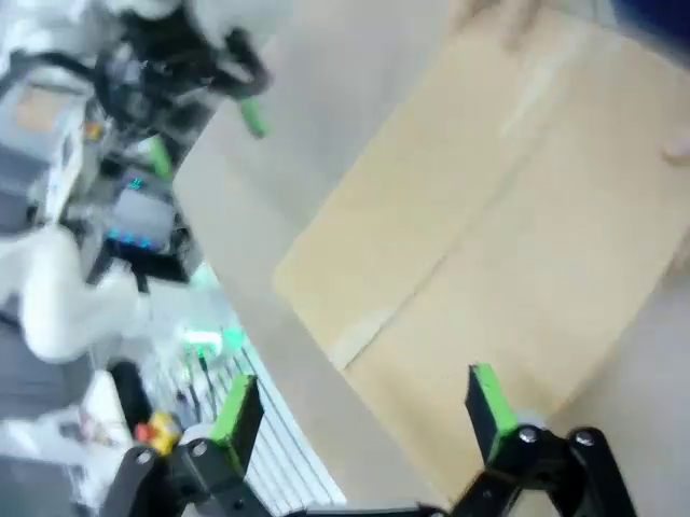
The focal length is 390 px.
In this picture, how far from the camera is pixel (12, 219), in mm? Depth: 3136 mm.
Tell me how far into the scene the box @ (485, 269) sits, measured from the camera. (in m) Estimated at 0.249 m.
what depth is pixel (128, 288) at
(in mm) It's roughly 576 mm from the lens.
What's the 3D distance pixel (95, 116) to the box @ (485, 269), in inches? 85.5 in
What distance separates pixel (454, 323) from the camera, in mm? I'd say 253 mm.
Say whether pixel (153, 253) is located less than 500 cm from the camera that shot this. Yes.
